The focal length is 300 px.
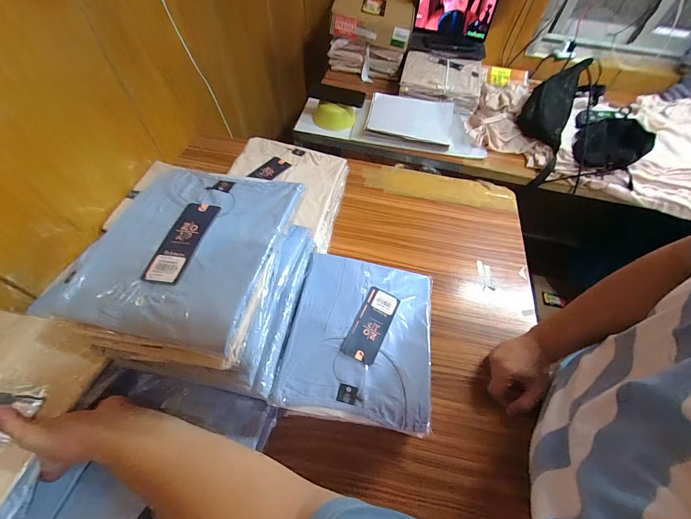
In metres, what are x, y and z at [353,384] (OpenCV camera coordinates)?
(0.011, 0.172, 0.410)

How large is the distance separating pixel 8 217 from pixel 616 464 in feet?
2.565

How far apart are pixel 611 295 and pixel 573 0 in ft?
3.944

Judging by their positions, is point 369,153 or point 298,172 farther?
point 369,153

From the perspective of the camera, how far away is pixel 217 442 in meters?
0.325

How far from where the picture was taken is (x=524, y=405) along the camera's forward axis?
1.542ft

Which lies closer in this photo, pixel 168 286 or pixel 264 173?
pixel 168 286

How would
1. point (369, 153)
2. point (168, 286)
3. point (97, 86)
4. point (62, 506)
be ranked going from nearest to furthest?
point (168, 286) < point (62, 506) < point (97, 86) < point (369, 153)

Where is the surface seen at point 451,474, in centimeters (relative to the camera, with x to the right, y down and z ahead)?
(15.9, 32.0, 44.4)

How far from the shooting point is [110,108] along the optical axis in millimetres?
601

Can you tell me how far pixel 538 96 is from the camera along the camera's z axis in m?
0.876

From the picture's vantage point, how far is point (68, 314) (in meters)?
0.317

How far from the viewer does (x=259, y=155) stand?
61.4 centimetres

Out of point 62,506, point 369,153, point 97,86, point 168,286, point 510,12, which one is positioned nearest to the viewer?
point 168,286

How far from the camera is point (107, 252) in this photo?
1.132ft

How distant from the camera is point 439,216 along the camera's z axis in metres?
0.738

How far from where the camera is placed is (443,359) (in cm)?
53.9

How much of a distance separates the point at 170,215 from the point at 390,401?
0.375m

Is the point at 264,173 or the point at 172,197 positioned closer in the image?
the point at 172,197

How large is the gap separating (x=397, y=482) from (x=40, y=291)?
2.242ft

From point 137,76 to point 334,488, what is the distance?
880 mm

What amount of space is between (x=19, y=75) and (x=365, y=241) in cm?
62.7

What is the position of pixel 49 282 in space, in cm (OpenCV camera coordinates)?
(-54.1, 4.2, 54.4)
